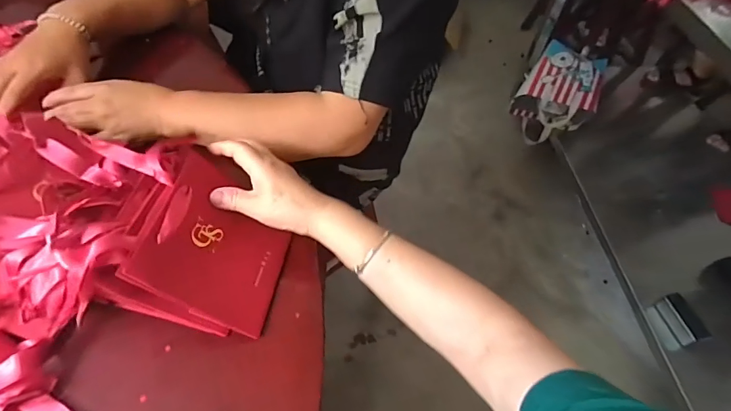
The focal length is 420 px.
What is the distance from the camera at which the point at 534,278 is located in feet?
5.073

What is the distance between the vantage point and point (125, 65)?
28.38 inches

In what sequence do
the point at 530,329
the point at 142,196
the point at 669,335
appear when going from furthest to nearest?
the point at 669,335, the point at 142,196, the point at 530,329

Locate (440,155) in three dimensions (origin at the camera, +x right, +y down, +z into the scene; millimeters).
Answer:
(315, -210, 1794)

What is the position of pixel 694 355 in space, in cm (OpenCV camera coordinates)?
(91.8, 41.9, 118.4)

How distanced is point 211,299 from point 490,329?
251 millimetres

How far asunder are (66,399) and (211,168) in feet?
0.789

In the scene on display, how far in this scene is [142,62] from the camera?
73.3 centimetres

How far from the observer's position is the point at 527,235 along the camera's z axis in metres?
1.522

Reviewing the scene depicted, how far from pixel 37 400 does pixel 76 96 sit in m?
0.344

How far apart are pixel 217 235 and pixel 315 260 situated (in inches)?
4.29

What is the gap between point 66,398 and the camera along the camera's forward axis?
0.372 m

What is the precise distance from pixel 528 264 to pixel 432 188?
49.5 cm

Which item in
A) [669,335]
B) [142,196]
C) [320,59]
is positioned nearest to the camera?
[142,196]

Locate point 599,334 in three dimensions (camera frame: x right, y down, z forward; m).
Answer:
(0.782, 0.432, 1.420)

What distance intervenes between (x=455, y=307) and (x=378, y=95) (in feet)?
0.979

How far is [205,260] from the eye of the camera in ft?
1.320

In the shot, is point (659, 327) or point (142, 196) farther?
point (659, 327)

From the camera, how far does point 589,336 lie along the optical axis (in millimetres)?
1441

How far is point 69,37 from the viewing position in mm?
554

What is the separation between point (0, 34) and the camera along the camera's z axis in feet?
2.120

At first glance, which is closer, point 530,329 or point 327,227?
point 530,329

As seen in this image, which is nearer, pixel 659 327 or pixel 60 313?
pixel 60 313
